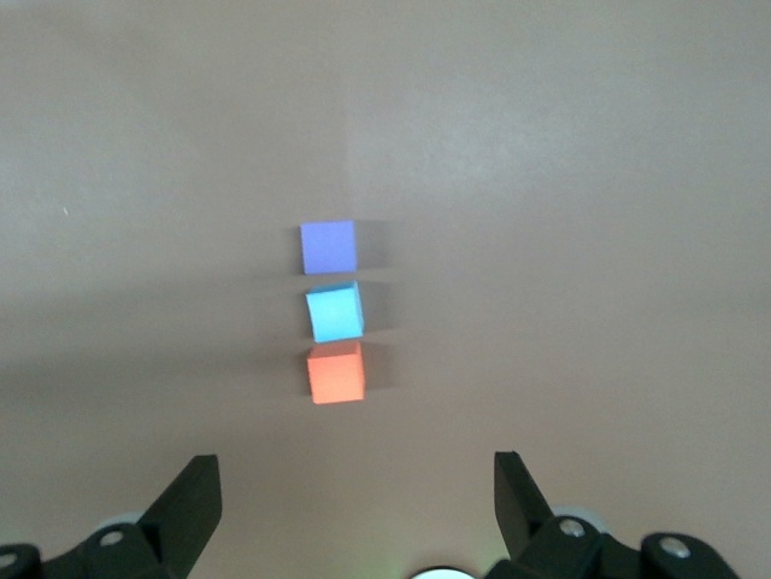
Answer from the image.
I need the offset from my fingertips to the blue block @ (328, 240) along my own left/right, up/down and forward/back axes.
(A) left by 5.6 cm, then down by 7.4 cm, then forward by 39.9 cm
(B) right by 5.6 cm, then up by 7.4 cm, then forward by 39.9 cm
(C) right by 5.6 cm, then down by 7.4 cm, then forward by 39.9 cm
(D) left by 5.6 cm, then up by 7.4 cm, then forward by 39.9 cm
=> (D) left by 5.6 cm, then up by 7.4 cm, then forward by 39.9 cm
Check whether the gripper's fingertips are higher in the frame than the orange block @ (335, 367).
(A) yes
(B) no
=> (B) no
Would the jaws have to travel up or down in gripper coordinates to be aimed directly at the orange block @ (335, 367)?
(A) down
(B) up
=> (A) down
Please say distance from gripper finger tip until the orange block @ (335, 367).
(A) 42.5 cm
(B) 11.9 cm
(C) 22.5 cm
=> (A) 42.5 cm
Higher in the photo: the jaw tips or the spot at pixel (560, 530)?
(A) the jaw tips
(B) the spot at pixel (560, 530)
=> (A) the jaw tips
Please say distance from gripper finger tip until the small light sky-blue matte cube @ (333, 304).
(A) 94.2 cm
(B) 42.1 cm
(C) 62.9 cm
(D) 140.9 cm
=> (B) 42.1 cm
